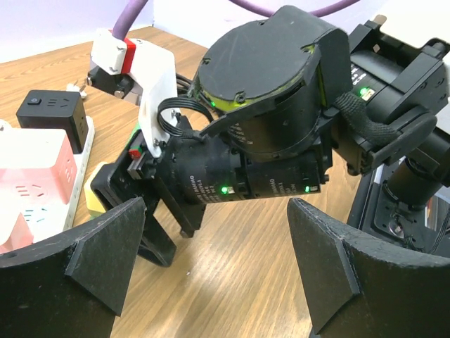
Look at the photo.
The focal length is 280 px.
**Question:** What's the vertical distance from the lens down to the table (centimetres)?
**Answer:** 29.1

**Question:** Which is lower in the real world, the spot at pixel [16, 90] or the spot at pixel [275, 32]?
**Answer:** spot at pixel [16, 90]

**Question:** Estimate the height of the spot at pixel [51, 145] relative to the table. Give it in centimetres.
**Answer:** 8.9

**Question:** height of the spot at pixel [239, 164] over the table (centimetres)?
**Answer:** 17.1

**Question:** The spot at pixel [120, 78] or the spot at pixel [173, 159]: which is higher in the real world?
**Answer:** spot at pixel [120, 78]

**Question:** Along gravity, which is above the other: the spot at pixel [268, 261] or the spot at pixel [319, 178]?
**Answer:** spot at pixel [319, 178]

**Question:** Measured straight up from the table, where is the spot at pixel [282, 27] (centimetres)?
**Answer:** 25.3

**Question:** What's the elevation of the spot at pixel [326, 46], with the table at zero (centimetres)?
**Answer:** 25.3

